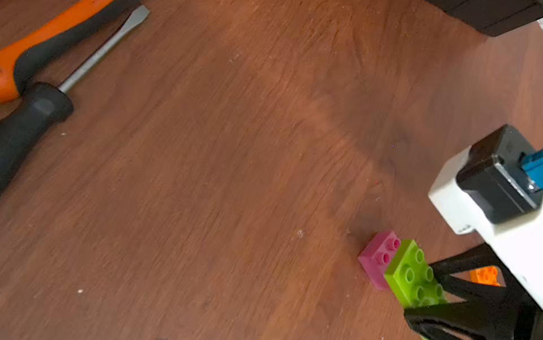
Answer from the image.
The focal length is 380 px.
By my estimate, the spot at x=31, y=306 is 23 centimeters from the camera.
The camera sees the spot at x=292, y=146 at a depth of 30 centimeters.
The z-distance from the camera to the spot at x=101, y=249 is 24 centimeters.
